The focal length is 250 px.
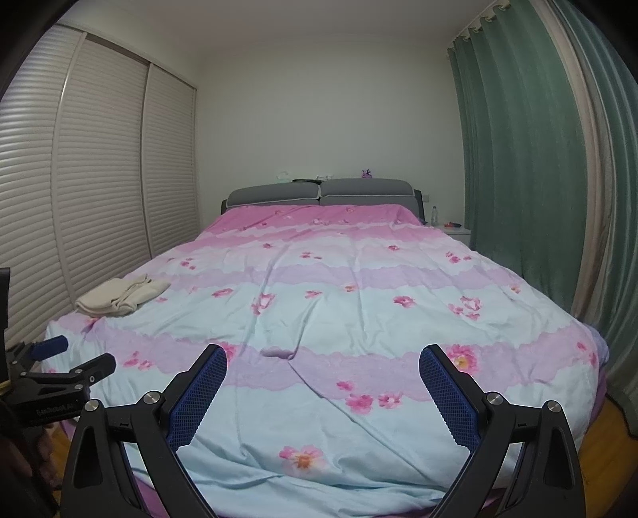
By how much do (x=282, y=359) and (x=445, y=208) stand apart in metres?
2.441

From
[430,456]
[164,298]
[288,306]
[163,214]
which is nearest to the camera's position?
[430,456]

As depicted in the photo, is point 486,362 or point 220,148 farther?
point 220,148

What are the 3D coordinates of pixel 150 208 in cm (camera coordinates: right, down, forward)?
(-145.0, -55.7, 165.7)

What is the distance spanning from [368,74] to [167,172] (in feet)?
7.311

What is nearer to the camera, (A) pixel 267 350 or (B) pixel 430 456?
(B) pixel 430 456

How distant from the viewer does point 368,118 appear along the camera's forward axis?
2.060 m

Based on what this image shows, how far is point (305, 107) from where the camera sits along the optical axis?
206.2 cm

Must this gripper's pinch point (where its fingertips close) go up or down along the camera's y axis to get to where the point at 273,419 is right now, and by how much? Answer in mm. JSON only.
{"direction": "down", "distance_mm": 187}

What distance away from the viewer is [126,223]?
1374 mm

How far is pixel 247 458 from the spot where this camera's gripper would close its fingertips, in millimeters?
266

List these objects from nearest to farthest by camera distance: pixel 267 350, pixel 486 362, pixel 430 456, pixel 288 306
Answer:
pixel 430 456 → pixel 486 362 → pixel 267 350 → pixel 288 306

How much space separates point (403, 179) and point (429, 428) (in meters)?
2.367

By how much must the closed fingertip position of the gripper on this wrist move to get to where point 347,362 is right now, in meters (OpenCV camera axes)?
(0.045, 0.128, 0.304)

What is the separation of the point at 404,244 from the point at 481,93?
1.938 m

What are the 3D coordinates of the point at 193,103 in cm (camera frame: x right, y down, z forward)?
(-146.3, -195.1, 199.9)

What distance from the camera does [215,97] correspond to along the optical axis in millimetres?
2010

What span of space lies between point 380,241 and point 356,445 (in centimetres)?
98.8

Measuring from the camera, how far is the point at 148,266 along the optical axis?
998 mm

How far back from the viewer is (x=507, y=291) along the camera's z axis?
1.986 ft

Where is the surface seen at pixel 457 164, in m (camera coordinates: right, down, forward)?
(1.417, -1.151, 2.100)

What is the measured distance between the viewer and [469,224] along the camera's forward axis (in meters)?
2.197

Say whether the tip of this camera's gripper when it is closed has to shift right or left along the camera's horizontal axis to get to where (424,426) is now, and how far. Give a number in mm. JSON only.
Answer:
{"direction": "right", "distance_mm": 146}

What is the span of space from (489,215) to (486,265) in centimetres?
141.4

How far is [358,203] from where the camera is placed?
6.611 ft

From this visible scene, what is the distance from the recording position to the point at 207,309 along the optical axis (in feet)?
2.010

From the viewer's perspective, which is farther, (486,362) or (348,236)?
(348,236)
